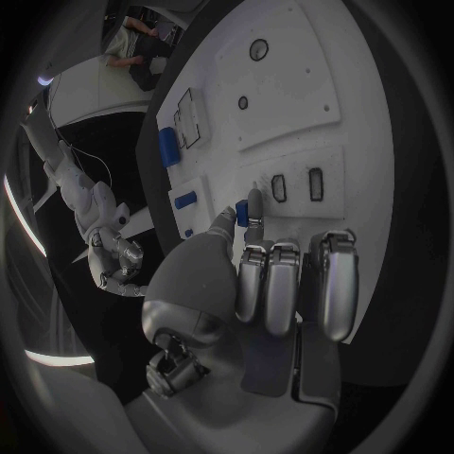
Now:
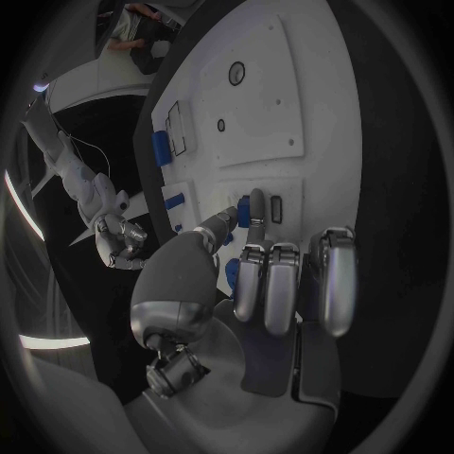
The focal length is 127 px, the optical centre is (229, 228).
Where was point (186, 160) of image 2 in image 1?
[198, 154]
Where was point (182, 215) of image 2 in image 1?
[193, 217]
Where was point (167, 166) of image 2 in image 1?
[175, 167]
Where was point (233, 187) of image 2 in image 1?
[260, 169]
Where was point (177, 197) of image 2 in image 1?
[188, 195]
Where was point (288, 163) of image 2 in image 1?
[324, 132]
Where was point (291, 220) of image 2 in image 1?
[334, 195]
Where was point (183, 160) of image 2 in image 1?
[195, 155]
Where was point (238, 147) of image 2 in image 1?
[266, 121]
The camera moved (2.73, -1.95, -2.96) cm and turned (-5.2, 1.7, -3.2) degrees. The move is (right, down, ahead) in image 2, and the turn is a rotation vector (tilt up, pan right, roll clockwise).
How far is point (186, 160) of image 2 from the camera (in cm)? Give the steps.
Same point in image 1: (198, 154)
Lens distortion: too large to triangulate
Depth ~ 21.3 cm
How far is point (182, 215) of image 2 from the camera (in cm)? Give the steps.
Same point in image 1: (193, 217)
Lens distortion: small
Corrected for the turn = (193, 217) rotated by (5.2, -1.7, 3.2) degrees = (189, 203)
Parallax in y = 203 - 215 = -12 px
Pixels from centre = 203 - 228 = -25 px
Depth = (focal length * move down - pixels from centre * move ahead) / parallax = (127 * (-1.95) - (-25) * (-2.96)) / (-12) = (-247.65 - 74) / (-12) = -321.65 / (-12) = 26.8 cm
